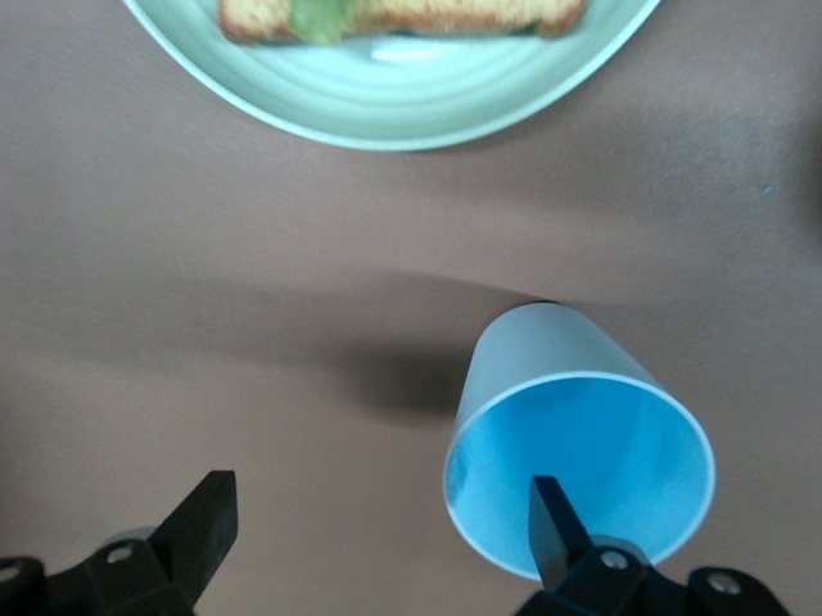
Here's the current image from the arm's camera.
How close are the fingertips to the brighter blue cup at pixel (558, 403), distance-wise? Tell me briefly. About 9.7 cm.
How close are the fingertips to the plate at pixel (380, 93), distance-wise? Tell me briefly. About 14.2 cm.
